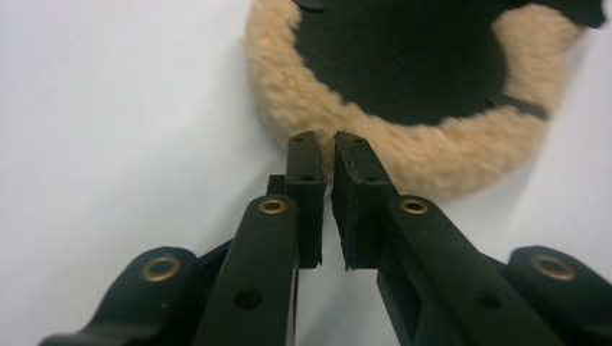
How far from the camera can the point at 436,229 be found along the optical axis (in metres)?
0.066

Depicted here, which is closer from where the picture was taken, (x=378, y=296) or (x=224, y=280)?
(x=224, y=280)

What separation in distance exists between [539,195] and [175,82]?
0.554 feet

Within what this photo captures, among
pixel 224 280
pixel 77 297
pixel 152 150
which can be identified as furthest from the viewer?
pixel 152 150

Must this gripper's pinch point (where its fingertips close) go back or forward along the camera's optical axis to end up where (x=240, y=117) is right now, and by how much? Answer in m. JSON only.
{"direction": "forward", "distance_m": 0.031}

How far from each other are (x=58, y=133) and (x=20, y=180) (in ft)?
0.075

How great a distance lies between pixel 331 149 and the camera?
0.111 m

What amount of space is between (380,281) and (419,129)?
0.063 m

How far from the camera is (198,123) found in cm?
13.5

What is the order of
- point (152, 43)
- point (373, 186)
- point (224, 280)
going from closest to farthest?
point (224, 280)
point (373, 186)
point (152, 43)

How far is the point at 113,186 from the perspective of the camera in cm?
11.8

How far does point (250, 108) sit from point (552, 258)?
4.66 inches

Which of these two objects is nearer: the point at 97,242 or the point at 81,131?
the point at 97,242

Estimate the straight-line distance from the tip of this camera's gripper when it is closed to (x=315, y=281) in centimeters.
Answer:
4.2

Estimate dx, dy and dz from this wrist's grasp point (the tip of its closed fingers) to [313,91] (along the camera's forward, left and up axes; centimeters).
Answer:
(1.6, 0.2, 2.8)

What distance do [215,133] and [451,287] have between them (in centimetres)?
10.9

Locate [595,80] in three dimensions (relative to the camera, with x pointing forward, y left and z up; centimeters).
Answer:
(17.1, -15.9, 5.1)

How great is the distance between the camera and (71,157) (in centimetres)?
12.3

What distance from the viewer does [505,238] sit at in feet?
0.401

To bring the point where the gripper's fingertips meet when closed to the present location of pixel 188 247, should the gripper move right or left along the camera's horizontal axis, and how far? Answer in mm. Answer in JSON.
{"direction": "left", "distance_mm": 46}

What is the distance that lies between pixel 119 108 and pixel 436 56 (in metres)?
0.142

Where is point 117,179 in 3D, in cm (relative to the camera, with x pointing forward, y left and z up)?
(12.0, 7.3, -0.2)

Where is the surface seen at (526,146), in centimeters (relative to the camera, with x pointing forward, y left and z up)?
(12.1, -8.6, 1.1)

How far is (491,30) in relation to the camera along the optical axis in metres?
0.149

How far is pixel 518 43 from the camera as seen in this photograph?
0.147 meters

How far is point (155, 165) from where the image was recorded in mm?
124

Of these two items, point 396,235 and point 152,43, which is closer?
point 396,235
